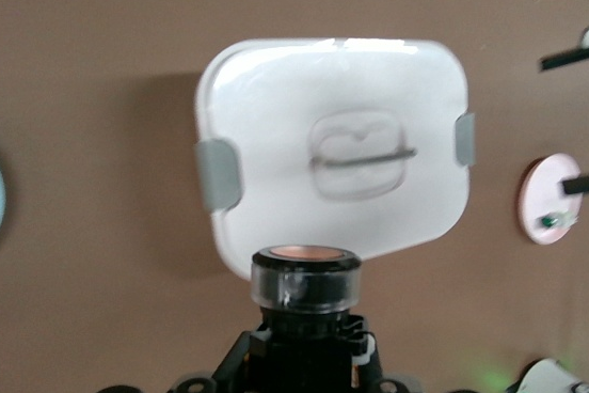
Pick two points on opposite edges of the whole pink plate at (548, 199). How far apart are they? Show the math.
Real size ≈ 18.5 cm
Edge pixels: (550, 156), (550, 244)
Size in pixels = 244 − 156 = 88 px
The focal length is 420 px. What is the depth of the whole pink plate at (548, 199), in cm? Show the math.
Depth = focal length × real size ÷ size in pixels = 420 × 18.5 ÷ 88 = 88.3 cm
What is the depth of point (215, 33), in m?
0.503
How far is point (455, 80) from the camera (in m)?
0.493
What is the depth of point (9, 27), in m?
0.411
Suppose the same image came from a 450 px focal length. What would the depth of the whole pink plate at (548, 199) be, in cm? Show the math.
Depth = focal length × real size ÷ size in pixels = 450 × 18.5 ÷ 88 = 94.6 cm
